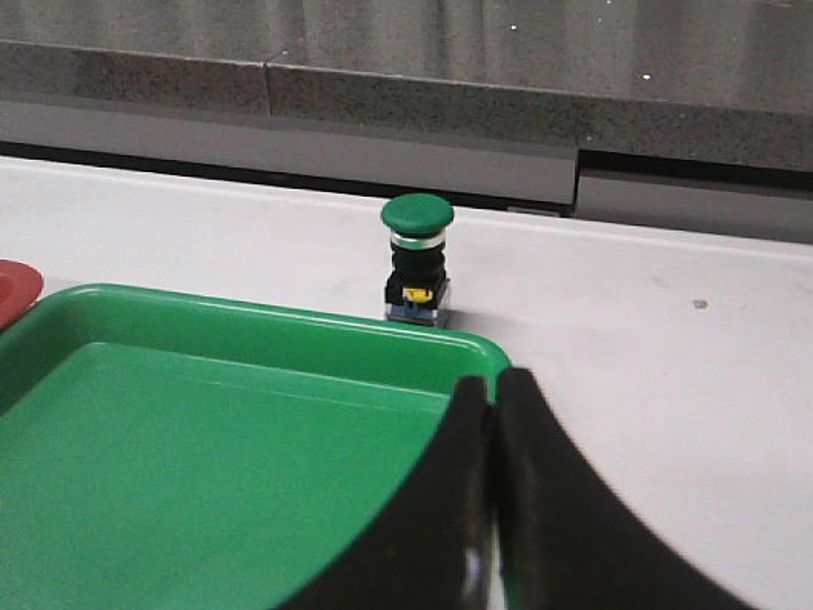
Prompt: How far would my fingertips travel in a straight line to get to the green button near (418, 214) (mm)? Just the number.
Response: 281

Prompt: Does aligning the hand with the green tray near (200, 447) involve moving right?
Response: no

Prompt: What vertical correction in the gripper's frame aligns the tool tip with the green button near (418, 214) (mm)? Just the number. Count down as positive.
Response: +62

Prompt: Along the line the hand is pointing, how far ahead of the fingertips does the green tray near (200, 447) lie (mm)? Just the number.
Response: 188

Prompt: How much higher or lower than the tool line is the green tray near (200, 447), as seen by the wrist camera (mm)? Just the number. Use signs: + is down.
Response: +145

